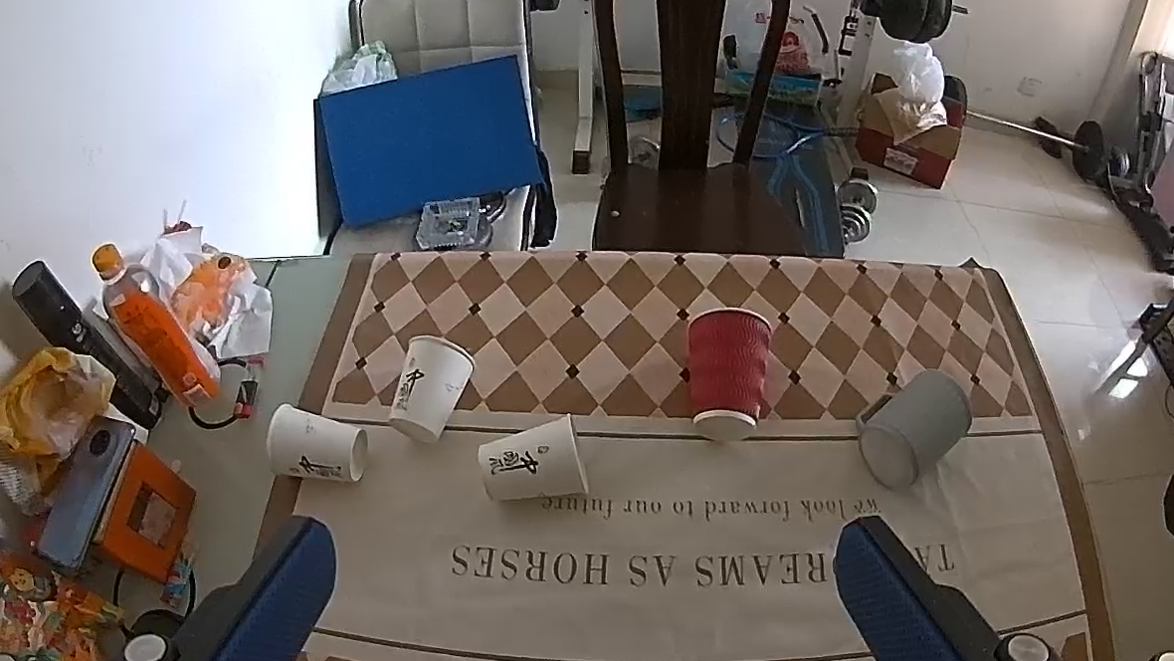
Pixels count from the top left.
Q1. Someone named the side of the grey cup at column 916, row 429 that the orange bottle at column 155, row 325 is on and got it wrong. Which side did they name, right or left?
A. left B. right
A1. B

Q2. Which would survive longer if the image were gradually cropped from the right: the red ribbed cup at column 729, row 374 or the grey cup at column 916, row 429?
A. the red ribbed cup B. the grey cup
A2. A

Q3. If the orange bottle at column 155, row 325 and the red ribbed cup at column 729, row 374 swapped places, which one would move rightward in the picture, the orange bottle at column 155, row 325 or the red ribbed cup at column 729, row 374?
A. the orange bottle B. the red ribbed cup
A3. A

